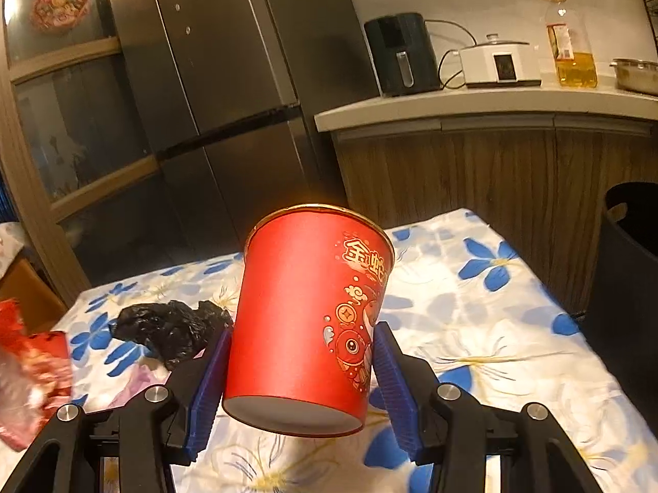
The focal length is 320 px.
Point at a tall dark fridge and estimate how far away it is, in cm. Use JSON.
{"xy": [241, 34], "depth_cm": 67.6}
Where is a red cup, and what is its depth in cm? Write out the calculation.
Pixel: (318, 263)
Endpoints: (237, 309), (372, 329)
Span in the image = √((372 − 237)² + (329 − 309)²) = 136 px
Actual span ≈ 5.0 cm
Depth = focal length × actual span / span in the image = 320 × 5.0 / 136 = 11.8 cm
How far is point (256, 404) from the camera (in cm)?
9.4
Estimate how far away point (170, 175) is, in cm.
117.2
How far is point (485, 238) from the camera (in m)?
0.359
